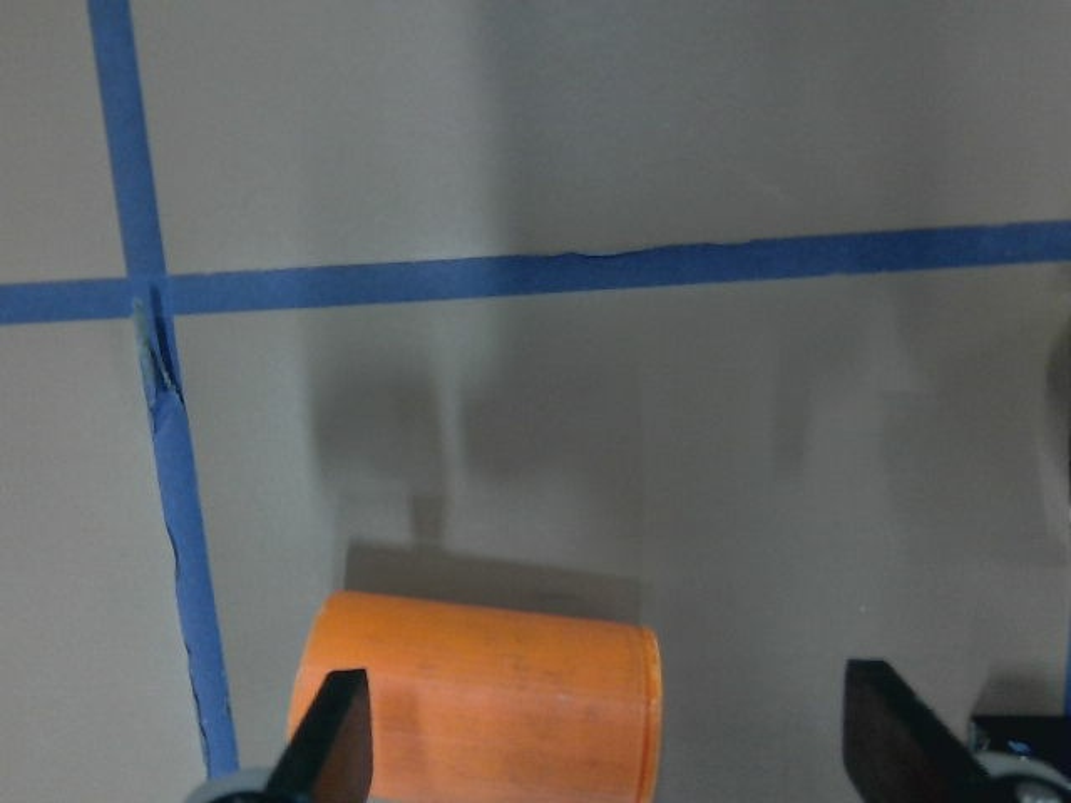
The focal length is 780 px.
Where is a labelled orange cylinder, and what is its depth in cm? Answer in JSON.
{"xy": [504, 706], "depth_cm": 17.0}
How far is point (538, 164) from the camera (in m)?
0.187
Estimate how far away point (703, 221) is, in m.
0.189
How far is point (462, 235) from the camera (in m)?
0.190
